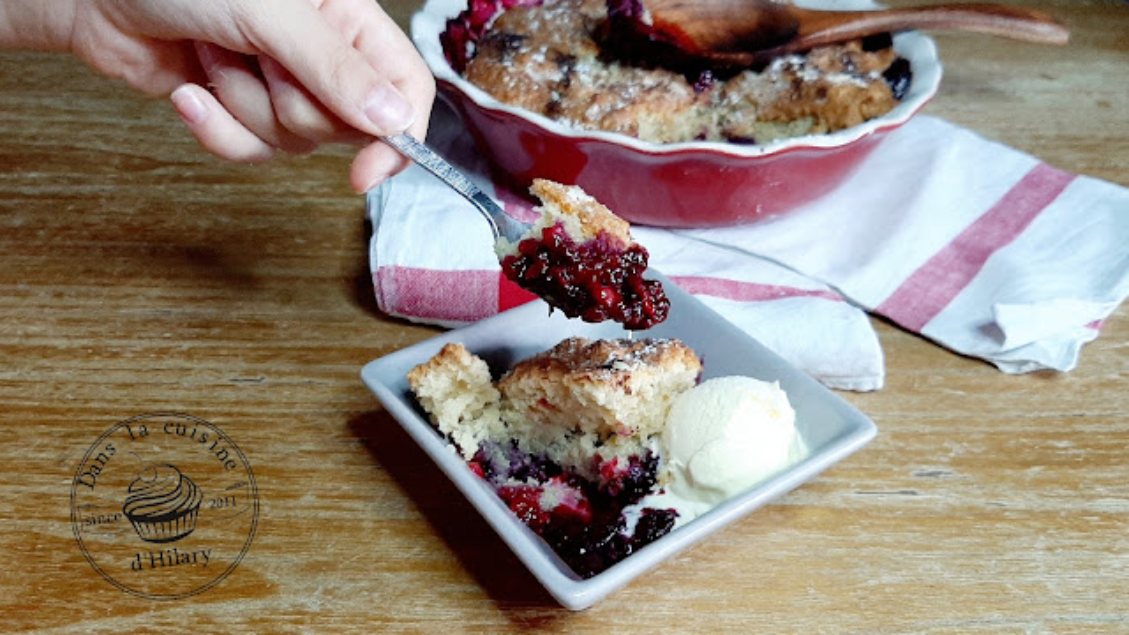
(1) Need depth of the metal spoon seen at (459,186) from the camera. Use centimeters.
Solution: 61.1 centimeters
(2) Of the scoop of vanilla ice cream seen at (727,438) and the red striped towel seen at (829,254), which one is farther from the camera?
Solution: The red striped towel
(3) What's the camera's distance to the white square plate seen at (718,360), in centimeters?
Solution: 61.4 centimeters
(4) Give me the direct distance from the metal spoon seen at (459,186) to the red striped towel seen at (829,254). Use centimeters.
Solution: 19.6 centimeters
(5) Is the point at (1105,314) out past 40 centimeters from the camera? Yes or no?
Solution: Yes
